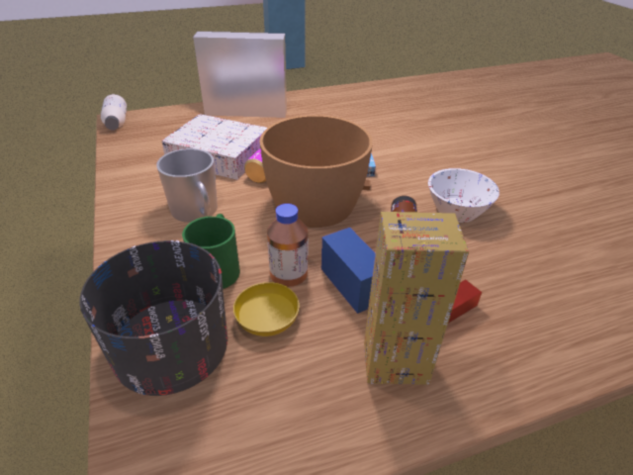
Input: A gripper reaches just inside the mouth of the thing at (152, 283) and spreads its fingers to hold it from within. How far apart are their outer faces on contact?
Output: roughly 15.3 cm
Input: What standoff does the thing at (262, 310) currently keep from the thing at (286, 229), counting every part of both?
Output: roughly 1.6 cm
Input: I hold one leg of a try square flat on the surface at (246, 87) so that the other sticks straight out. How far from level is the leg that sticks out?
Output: roughly 0 degrees
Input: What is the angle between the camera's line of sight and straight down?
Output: roughly 51 degrees
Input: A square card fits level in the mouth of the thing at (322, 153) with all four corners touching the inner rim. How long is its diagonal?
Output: roughly 17.9 cm
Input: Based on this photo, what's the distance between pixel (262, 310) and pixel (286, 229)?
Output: roughly 11.9 cm
